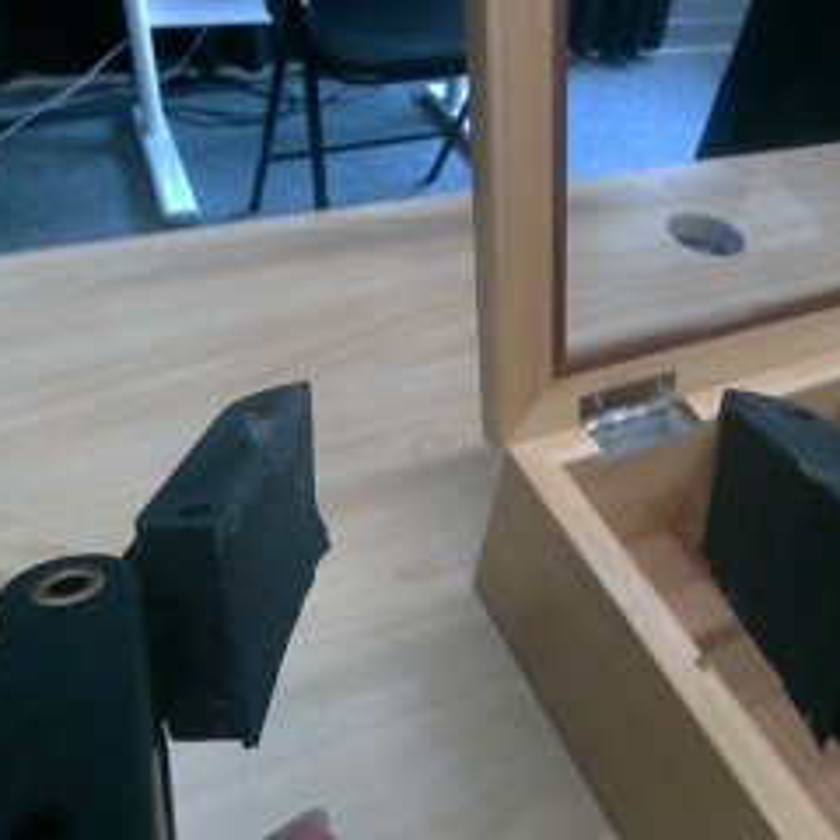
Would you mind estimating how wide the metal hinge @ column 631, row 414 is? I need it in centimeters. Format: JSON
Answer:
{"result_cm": 2.0}
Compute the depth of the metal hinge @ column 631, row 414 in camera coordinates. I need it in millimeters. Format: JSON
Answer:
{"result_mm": 242}
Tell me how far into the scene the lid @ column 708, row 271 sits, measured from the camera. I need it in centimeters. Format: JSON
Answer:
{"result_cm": 25.6}
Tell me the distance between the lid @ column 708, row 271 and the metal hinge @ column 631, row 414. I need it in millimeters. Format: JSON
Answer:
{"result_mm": 59}
